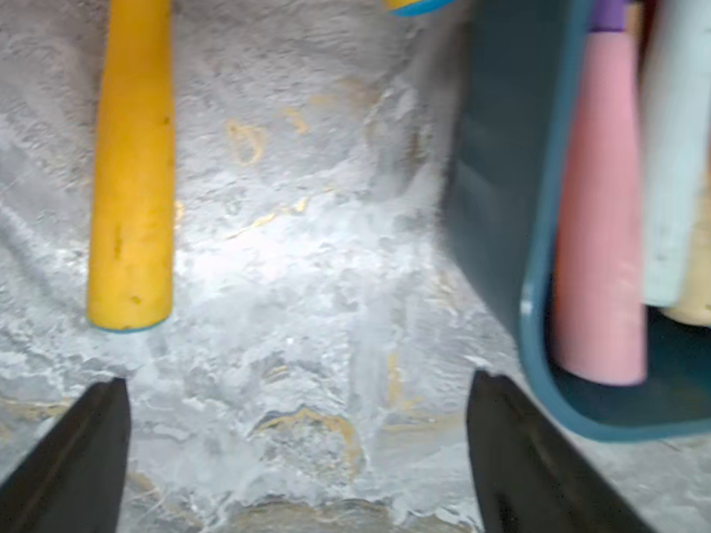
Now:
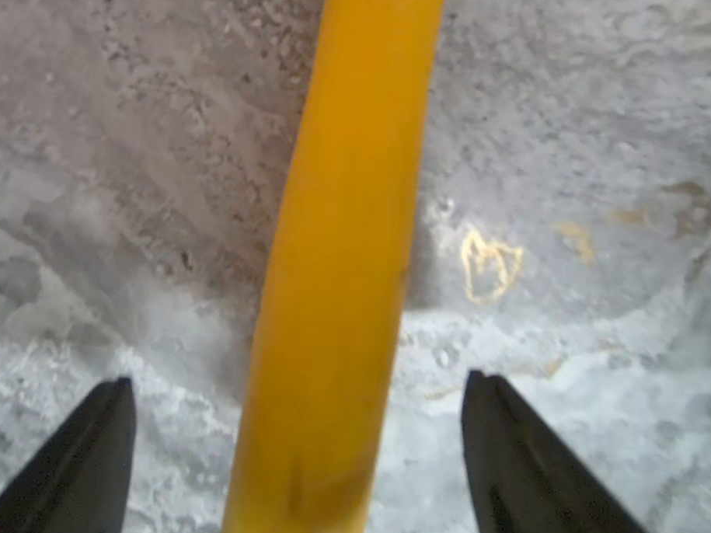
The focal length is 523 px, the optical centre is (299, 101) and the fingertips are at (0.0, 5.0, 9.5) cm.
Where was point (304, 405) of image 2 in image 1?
[118, 193]
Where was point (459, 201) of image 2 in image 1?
[218, 100]
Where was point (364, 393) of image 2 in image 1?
[150, 186]
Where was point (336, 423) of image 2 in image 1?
[136, 201]
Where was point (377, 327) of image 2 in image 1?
[154, 143]
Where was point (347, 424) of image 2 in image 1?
[144, 201]
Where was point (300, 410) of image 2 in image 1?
[116, 197]
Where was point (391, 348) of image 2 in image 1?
[169, 163]
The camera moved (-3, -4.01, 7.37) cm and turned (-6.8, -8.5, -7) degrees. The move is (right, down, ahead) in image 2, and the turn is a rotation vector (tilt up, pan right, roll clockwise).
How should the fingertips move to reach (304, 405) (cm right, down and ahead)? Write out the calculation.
In image 1: (118, 193)
Lens distortion: small
Corrected for the turn = (118, 193) rotated by (6.8, 8.5, 7) degrees = (197, 111)
Shift in y = 111 - 405 = -294 px
Pixels from centre = 111 - 101 = 10 px
Depth = (focal length * move down - pixels from centre * move ahead) / shift = (523 * (-4.01) - 10 * 7.37) / (-294) = (-2097.23 - 73.7) / (-294) = -2170.93 / (-294) = 7.4 cm
Right of the camera ~ 0.1 cm
Down from the camera ~ 4.0 cm
Offset = (right, down, depth) - fingertips = (0.1, 4.0, 7.4) - (0.0, 5.0, 9.5) = (0.1, -1.0, -2.1) cm
Between the fingers? no
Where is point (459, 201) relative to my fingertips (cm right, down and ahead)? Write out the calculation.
In image 1: (218, 100)
Lens distortion: small
Corrected for the turn = (218, 100) rotated by (6.8, 8.5, 7) degrees = (300, 33)
Shift in y = 33 - 201 = -168 px
Pixels from centre = 33 - 101 = -68 px
Depth = (focal length * move down - pixels from centre * move ahead) / shift = (523 * (-4.01) - (-68) * 7.37) / (-168) = (-2097.23 - (-501.16)) / (-168) = -1596.07 / (-168) = 9.5 cm
Right of the camera = (x - centre x) * depth / focal length = (459 - 299) * 9.5 / 523 = 2.9 cm
Down from the camera = (y - centre y) * depth / focal length = (201 - 101) * 9.5 / 523 = 1.8 cm
Offset = (right, down, depth) - fingertips = (2.9, 1.8, 9.5) - (0.0, 5.0, 9.5) = (2.9, -3.2, 0.0) cm
Between the fingers? no
